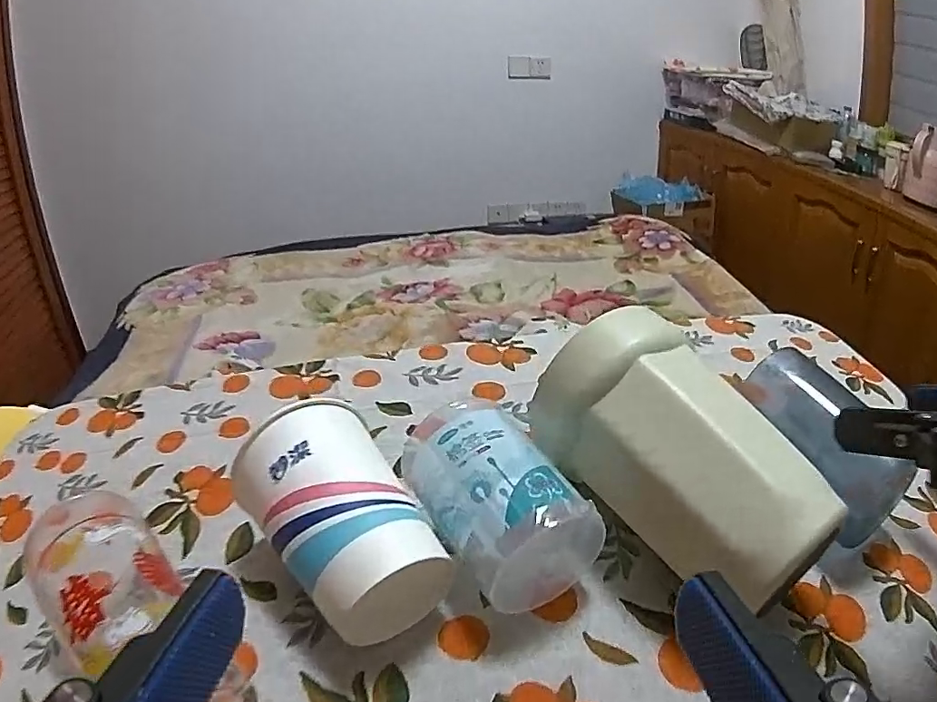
1. I need the translucent blue-grey cup located at [791, 388] at the striped paper cup located at [312, 478]. Do I move it left or right in the picture? Format: JSON
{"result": "left"}
2. Is the striped paper cup located at [312, 478] less wide than 10 cm? Format: JSON
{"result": true}
